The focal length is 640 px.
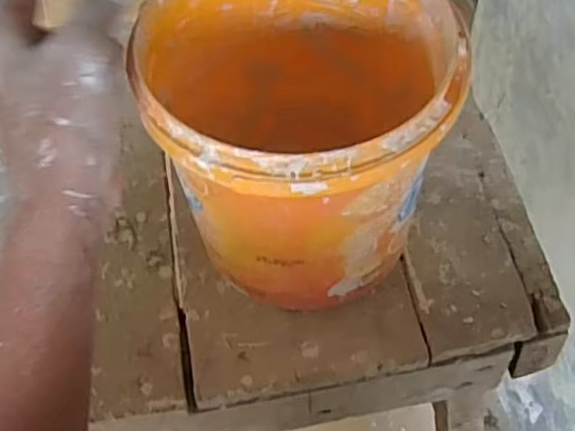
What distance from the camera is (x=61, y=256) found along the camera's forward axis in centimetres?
27.6

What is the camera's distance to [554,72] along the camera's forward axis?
2.838 feet

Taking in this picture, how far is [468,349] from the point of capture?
402 mm

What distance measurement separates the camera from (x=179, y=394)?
39.1cm

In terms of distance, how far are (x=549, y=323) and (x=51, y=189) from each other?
317mm

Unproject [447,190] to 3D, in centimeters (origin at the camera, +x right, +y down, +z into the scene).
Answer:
(11.8, -1.8, 46.6)

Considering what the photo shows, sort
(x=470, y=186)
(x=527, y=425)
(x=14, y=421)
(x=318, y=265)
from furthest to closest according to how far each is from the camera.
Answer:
(x=527, y=425) → (x=470, y=186) → (x=318, y=265) → (x=14, y=421)

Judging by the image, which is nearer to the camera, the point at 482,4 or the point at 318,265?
the point at 318,265

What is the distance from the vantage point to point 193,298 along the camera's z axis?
0.428 m

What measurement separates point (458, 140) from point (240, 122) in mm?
167

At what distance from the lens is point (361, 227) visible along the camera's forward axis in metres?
0.345

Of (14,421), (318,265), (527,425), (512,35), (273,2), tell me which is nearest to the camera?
(14,421)

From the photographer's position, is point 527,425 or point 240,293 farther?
point 527,425

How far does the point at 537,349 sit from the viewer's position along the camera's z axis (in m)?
0.422

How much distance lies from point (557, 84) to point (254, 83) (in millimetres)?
580

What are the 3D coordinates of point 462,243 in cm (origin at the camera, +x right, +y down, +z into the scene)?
(12.3, 2.0, 44.0)

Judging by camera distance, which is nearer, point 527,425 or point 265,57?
point 265,57

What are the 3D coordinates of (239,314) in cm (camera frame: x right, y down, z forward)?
(-3.1, 6.6, 42.0)

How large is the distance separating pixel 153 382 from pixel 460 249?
22.3 cm

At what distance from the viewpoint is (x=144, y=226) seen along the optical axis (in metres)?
0.461

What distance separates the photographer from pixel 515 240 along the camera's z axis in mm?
440

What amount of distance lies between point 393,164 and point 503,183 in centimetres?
20.7

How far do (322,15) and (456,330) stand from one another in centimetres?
21.6
